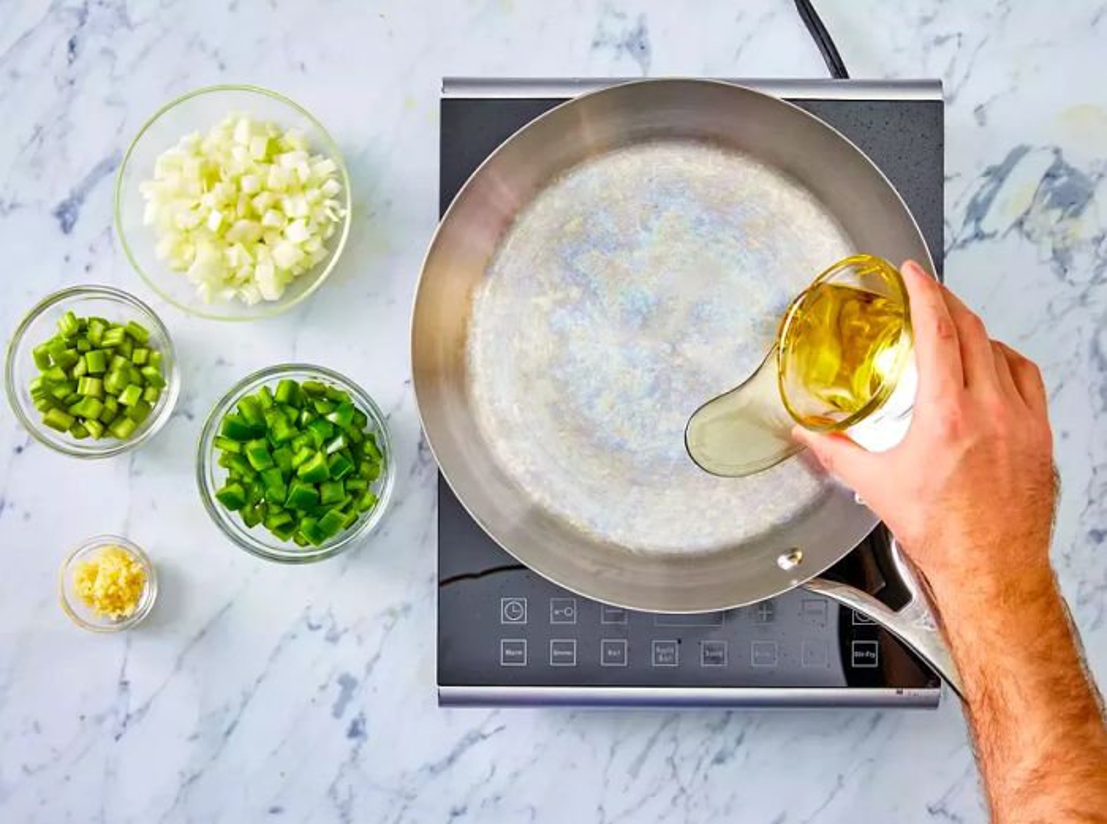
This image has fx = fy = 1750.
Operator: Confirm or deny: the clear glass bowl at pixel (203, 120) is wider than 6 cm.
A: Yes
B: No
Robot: A
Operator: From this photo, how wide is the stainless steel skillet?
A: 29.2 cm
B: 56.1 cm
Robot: A
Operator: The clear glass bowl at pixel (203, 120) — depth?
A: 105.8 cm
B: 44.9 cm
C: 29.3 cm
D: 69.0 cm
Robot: A
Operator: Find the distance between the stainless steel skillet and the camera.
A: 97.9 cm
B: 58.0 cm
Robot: A
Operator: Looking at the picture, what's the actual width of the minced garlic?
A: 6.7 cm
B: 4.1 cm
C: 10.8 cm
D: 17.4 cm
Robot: B
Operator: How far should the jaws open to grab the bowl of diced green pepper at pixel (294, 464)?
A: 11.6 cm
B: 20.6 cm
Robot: A
